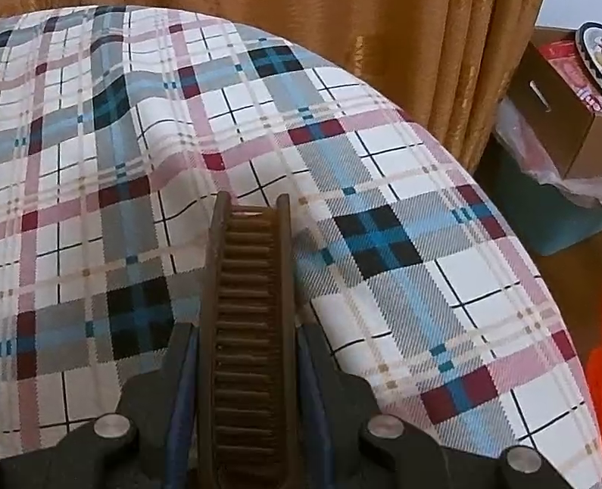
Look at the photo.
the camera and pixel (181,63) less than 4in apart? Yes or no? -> no
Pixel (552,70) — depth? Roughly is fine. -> 26in
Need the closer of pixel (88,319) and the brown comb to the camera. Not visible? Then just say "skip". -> the brown comb
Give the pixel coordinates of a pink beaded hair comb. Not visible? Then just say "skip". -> skip
